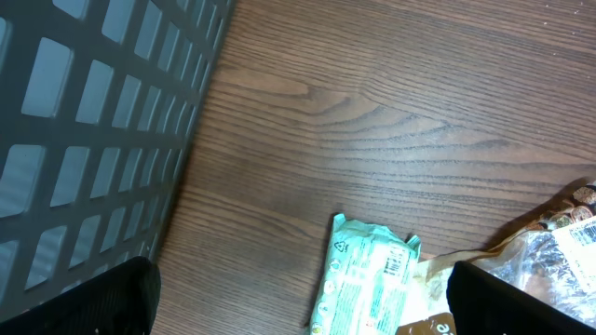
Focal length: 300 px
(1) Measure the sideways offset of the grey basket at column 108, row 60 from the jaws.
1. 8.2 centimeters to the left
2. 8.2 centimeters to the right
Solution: 1
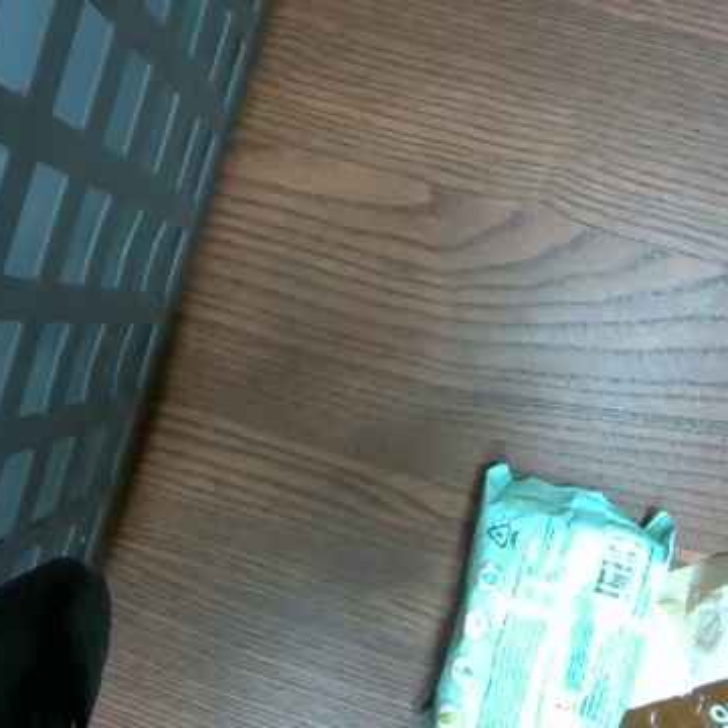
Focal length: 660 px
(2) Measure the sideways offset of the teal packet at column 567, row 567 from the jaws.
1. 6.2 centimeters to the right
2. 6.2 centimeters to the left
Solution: 1
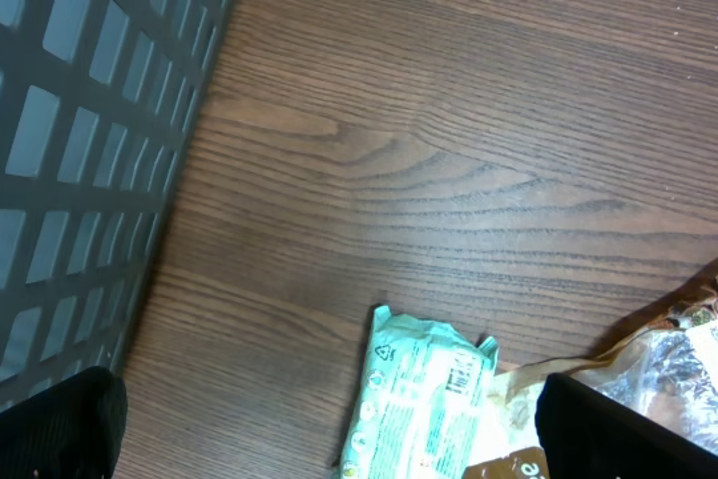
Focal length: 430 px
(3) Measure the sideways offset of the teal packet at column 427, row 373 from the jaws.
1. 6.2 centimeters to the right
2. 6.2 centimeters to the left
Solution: 1
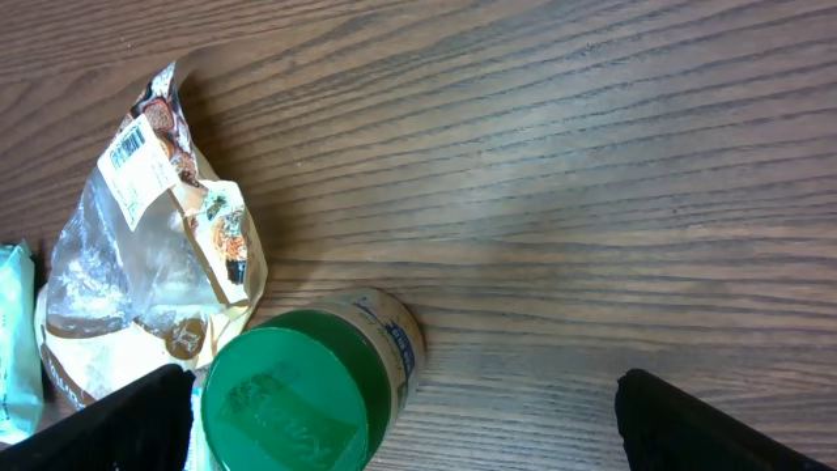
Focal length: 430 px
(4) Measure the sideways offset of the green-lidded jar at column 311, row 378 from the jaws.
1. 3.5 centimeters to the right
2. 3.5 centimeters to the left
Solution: 2
